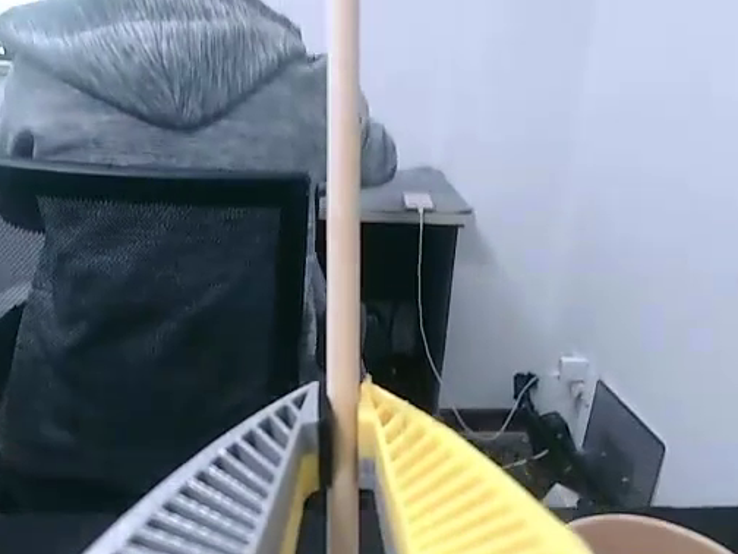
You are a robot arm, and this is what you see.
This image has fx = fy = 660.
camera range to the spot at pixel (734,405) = 102.1 cm
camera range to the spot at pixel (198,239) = 71.7 cm
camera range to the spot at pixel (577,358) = 150.8 cm
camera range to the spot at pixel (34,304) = 74.2 cm
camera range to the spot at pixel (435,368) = 168.4 cm
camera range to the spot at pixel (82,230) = 70.0 cm
